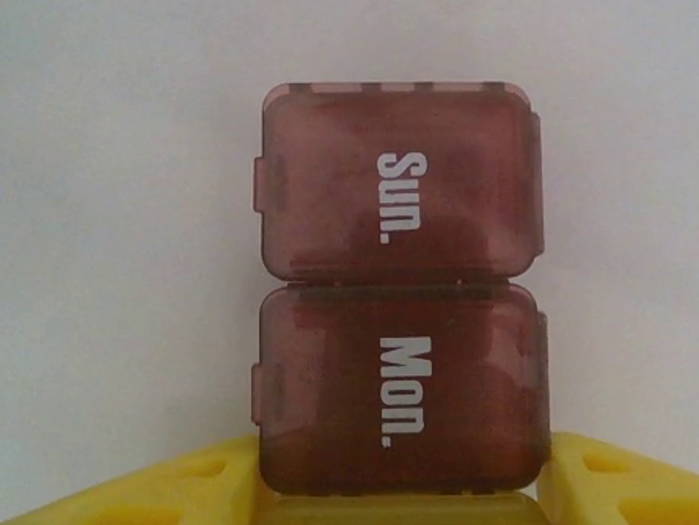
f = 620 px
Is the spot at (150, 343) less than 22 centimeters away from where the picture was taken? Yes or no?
Yes.
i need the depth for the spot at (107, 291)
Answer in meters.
Looks like 0.107 meters.
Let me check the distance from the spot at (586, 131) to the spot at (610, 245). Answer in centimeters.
Just about 2.2 centimeters.
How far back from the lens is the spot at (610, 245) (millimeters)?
Looks like 110 millimeters.
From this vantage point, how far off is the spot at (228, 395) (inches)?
Depth: 4.2 inches.
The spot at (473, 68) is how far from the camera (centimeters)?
It's about 11.1 centimeters away.
